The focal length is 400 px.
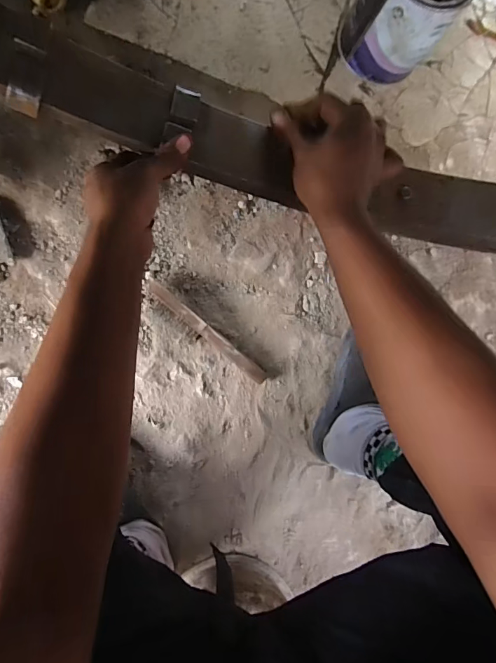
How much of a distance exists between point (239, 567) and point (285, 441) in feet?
0.670

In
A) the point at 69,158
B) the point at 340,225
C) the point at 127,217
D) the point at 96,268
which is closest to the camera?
the point at 96,268

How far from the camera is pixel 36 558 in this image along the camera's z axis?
202 millimetres

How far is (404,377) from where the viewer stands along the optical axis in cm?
31.7

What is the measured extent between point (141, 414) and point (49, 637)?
429 mm

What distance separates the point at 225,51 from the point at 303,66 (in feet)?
0.436

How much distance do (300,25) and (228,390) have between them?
617 millimetres

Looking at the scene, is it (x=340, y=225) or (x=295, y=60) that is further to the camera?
(x=295, y=60)

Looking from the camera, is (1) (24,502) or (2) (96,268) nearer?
(1) (24,502)

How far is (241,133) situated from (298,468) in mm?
509

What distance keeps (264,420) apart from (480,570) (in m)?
0.413

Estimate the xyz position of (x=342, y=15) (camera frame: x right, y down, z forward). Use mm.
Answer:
(156, -529, 695)

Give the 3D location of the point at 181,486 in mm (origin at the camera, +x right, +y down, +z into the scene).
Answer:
(-108, 246, 622)

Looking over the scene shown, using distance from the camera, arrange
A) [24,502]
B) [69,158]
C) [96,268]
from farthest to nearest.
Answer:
[69,158] → [96,268] → [24,502]

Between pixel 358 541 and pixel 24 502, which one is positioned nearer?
pixel 24 502

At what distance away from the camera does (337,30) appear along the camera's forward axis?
2.271ft

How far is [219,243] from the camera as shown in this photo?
638 mm

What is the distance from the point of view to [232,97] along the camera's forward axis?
25.46 inches

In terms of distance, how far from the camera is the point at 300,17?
2.232ft

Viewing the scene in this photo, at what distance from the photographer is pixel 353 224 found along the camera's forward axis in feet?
1.179

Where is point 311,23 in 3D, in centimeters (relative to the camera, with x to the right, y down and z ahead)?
(10.2, -51.2, 68.3)

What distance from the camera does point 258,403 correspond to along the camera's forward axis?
658 millimetres

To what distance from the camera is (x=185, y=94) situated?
1.230 ft
